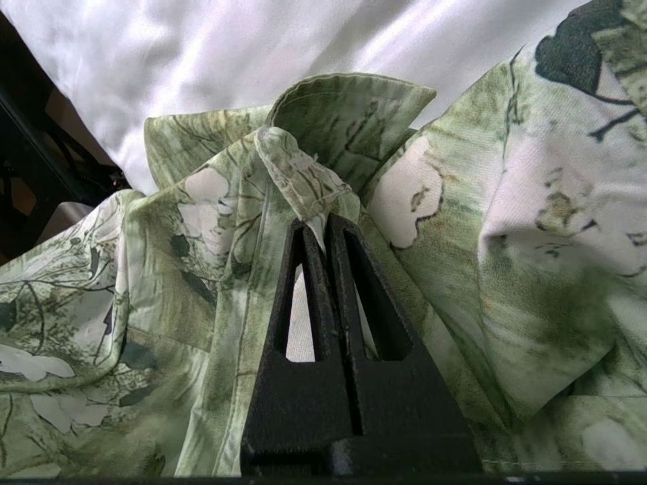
**Question:** Which of the surface at <222, 102> or the surface at <571, 292> is the shorter distance from the camera?
A: the surface at <222, 102>
B: the surface at <571, 292>
**Answer:** B

**Question:** Which sits in front relative to the camera, the surface at <583, 135> or the surface at <26, 158>?
A: the surface at <583, 135>
B: the surface at <26, 158>
**Answer:** A

**Question:** If you measured from the camera, how much farther would the surface at <325, 99> be than the surface at <567, 100>?
A: 7.3 centimetres
B: 3.0 centimetres
C: 4.7 centimetres
**Answer:** B

**Question:** How far does the surface at <377, 122> lie from the point of view of this shot?
A: 5.3 centimetres
B: 22.0 centimetres
C: 8.5 centimetres
D: 13.7 centimetres
**Answer:** D

